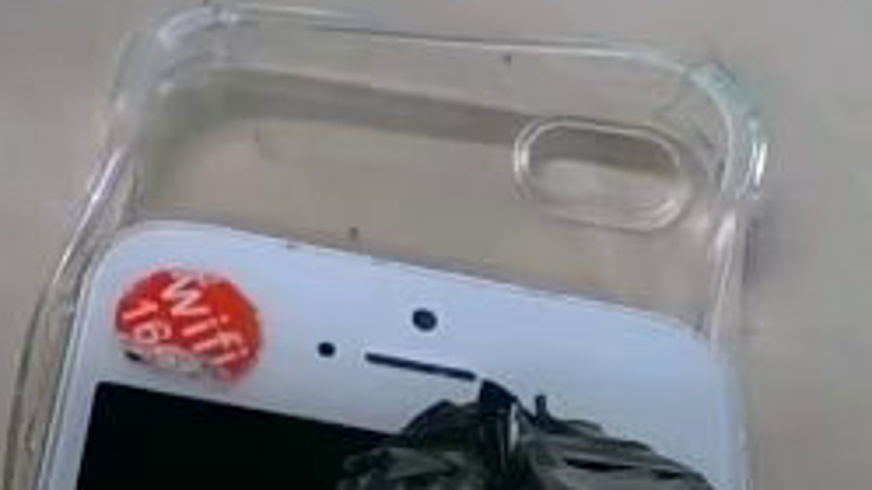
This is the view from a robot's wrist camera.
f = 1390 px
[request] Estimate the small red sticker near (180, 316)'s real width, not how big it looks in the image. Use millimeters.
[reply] 11 mm.
